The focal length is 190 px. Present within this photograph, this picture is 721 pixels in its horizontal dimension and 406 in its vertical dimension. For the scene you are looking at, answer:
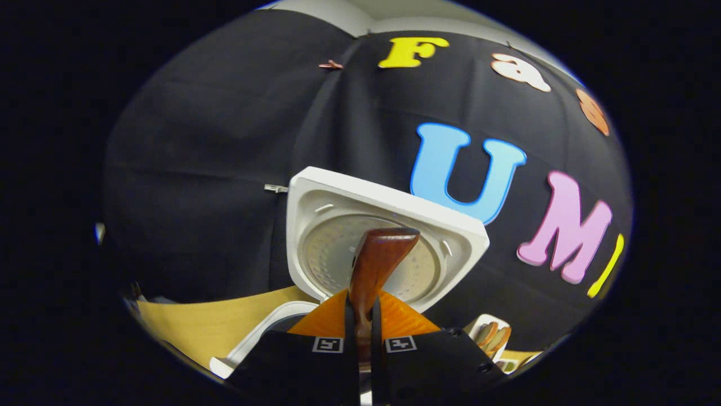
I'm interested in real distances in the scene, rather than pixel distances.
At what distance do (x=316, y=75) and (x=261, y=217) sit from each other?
69.4cm

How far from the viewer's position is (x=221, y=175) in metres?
0.635

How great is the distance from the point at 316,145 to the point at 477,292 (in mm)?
766

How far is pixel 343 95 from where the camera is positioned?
1.643 feet

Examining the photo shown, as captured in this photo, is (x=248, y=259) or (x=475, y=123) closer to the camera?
(x=475, y=123)

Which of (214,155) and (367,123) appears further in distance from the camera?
(214,155)

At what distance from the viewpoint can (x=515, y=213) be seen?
374 mm

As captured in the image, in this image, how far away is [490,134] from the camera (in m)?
0.387

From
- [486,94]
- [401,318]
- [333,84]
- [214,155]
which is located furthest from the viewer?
[214,155]

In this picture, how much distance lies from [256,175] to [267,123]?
245 mm

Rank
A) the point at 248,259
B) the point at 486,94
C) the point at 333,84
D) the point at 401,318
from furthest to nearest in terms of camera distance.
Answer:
the point at 248,259
the point at 333,84
the point at 486,94
the point at 401,318

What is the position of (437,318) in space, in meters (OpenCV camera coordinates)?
(0.264, 0.435, 0.470)

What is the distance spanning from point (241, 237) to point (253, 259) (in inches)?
5.33

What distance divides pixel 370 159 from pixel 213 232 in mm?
816

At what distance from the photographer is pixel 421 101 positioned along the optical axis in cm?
43.4

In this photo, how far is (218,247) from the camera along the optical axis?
674 millimetres

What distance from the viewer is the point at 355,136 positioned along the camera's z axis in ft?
1.694

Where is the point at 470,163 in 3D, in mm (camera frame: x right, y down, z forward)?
(308, -140, 433)

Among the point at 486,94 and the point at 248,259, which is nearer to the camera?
the point at 486,94

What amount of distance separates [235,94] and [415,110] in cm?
75.2

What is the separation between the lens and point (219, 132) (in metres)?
0.532

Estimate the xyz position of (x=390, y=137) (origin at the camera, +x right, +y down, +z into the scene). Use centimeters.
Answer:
(8.4, -23.4, 49.3)

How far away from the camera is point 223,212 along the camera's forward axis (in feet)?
2.199
